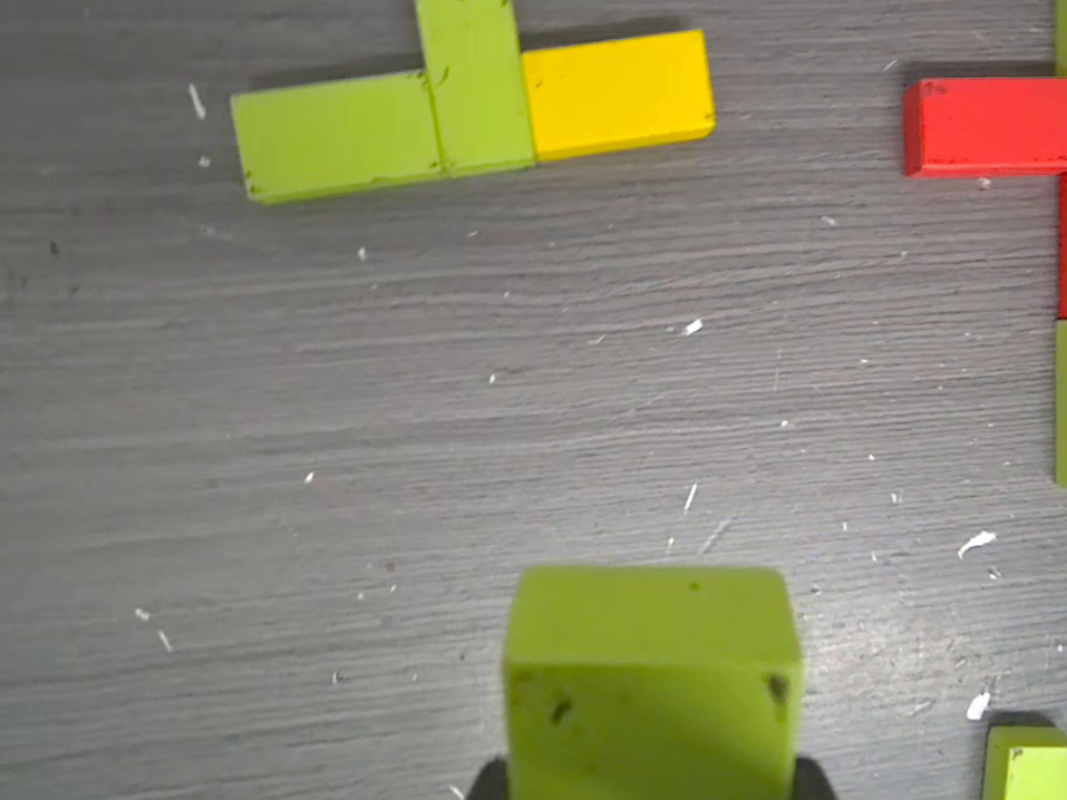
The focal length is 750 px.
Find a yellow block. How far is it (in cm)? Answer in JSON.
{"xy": [610, 94], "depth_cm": 24.4}
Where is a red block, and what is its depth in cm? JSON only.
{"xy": [982, 126], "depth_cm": 25.6}
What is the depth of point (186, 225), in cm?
24.3
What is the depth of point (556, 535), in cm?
26.4
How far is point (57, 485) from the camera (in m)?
0.243
